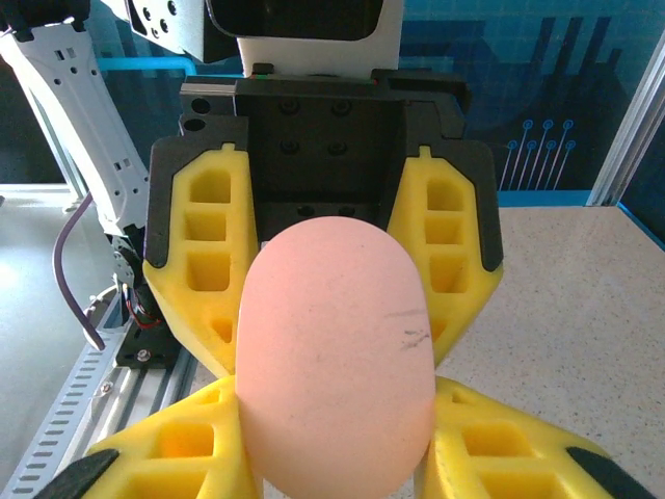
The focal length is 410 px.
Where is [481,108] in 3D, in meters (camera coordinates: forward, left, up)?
(0.717, -0.261, 0.257)

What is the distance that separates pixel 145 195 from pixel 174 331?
14.88 inches

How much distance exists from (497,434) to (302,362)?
0.037 m

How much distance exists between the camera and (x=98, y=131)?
39.1 centimetres

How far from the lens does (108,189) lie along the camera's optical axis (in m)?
0.407

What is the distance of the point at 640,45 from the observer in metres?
0.656

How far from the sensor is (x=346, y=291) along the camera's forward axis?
0.086m

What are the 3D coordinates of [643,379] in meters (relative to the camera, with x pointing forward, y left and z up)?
(0.468, -0.360, -0.147)

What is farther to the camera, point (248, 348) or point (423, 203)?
point (423, 203)

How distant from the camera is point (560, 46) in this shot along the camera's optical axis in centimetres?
65.4

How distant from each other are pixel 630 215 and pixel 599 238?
0.441 feet

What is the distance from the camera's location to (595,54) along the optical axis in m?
0.663

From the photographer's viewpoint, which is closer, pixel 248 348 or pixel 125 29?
pixel 248 348

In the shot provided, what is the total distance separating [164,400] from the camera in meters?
0.446

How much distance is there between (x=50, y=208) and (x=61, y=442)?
1.648 ft

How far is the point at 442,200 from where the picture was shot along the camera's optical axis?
12.3 centimetres

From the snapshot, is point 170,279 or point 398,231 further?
point 398,231

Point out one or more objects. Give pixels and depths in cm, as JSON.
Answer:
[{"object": "case", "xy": [333, 364], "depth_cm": 7.8}]
